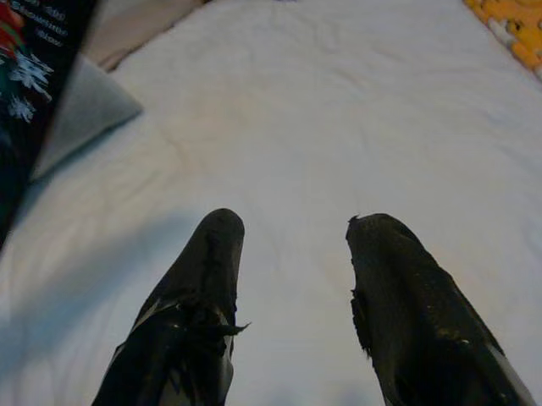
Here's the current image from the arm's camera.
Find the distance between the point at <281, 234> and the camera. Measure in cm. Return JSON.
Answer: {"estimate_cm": 31.3}
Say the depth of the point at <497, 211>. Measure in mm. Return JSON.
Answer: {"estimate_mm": 311}
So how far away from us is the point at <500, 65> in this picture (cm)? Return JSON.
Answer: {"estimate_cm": 50.9}
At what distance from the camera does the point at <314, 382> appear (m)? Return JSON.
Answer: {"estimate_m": 0.223}
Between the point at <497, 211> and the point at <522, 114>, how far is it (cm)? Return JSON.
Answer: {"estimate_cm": 18.2}
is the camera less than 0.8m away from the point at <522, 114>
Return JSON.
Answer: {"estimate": true}
